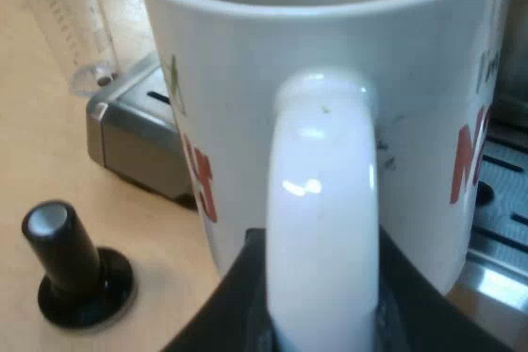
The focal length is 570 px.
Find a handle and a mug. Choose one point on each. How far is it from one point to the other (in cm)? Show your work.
Handle: pixel (323, 215), depth ≈ 8.5 cm
Mug: pixel (340, 22), depth ≈ 10.4 cm
Gap in the image plane ≈ 3.2 cm
Depth gap = 10.4 − 8.5 = 1.9 cm
Straight-line distance = √(gap in the image plane² + depth gap²) = √(3.2² + 1.9²) = 3.7 cm
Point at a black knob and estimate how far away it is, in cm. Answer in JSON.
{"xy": [87, 286], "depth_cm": 30.6}
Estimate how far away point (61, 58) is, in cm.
42.6
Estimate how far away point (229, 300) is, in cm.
8.2
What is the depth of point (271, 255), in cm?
8.6
